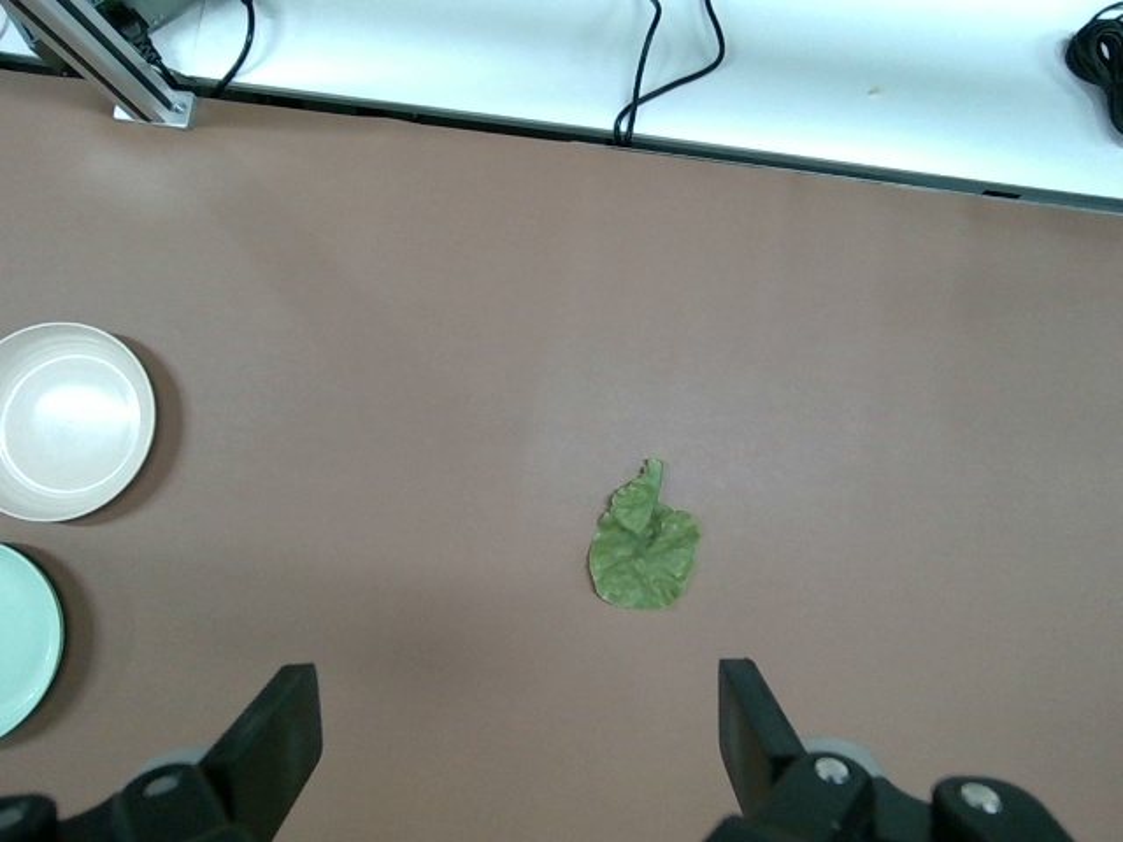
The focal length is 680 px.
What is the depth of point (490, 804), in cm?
64.3
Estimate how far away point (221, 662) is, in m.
0.66
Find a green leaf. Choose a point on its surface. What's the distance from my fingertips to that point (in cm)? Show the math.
Where the fingertips would meet: pixel (521, 671), depth: about 16.4 cm
Green leaf: pixel (644, 542), depth: about 66.6 cm
Ahead = object depth - fingertip depth = 66.6 - 16.4 = 50.2 cm
Right of the fingertips: about 8.8 cm
Down from the fingertips: about 5.7 cm
Total distance = sqrt(ahead^2 + right^2 + down^2) = sqrt(50.2^2 + 8.8^2 + 5.7^2) = 51.3 cm
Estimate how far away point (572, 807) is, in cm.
64.3
